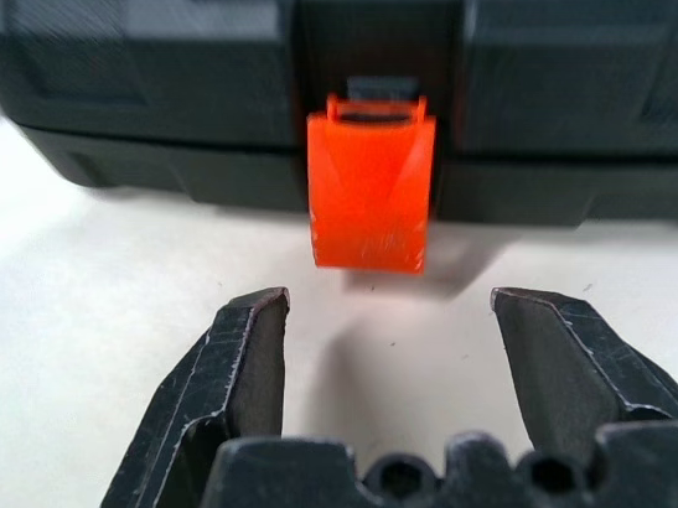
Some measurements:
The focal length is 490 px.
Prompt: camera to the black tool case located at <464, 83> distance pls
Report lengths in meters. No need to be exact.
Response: About 0.09 meters from the camera.

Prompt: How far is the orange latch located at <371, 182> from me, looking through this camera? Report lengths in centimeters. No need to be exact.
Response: Roughly 10 centimeters.

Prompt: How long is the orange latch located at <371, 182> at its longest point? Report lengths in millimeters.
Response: My estimate is 35 millimeters.

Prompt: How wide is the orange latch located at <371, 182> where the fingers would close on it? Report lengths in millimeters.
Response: Maybe 25 millimeters.

